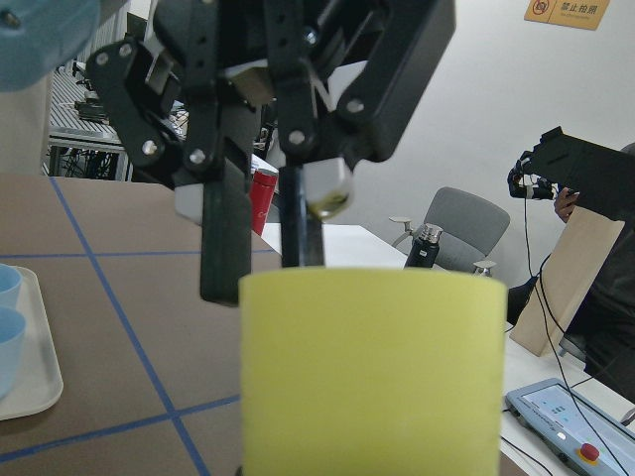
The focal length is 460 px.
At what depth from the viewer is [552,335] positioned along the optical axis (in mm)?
1201

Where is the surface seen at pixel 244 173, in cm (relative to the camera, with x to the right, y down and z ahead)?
(-3.0, -2.6, 18.4)

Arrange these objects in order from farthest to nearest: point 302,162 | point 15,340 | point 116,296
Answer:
point 116,296
point 15,340
point 302,162

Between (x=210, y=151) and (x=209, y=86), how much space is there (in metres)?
0.023

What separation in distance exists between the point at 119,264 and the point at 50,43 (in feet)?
2.235

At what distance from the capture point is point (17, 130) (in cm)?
151.4

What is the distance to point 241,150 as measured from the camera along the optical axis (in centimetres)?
18.2

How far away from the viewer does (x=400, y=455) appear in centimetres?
10.8

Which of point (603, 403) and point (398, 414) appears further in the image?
point (603, 403)

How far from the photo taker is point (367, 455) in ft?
0.355

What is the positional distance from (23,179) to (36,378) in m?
0.669

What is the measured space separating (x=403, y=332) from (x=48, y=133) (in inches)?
70.61

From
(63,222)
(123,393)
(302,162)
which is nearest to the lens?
(302,162)

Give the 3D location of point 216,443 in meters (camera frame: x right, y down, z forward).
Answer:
(-0.116, 0.235, 0.520)

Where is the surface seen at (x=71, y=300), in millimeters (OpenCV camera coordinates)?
(-368, 96, 684)

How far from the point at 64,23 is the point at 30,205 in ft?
2.865

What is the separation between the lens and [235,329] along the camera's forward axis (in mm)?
739

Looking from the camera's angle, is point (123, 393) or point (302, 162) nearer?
point (302, 162)

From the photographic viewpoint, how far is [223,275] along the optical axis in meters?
0.162

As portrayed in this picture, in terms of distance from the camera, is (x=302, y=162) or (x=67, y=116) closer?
(x=302, y=162)

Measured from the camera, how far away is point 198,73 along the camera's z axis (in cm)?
16.7

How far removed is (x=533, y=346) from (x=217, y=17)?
127.8 centimetres

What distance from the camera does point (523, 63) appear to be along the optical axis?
2.542m
